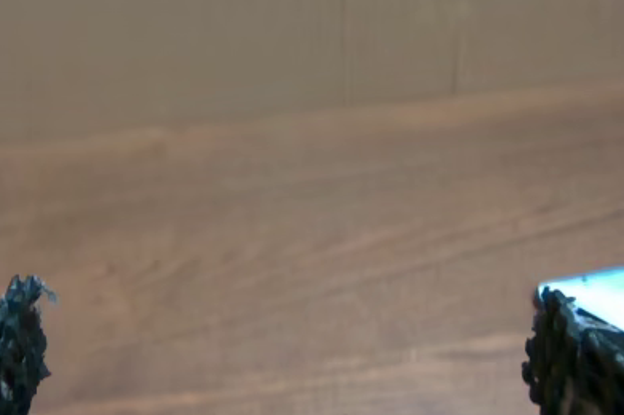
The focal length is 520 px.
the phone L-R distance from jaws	right: 8.3 in
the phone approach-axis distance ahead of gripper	7.4 in
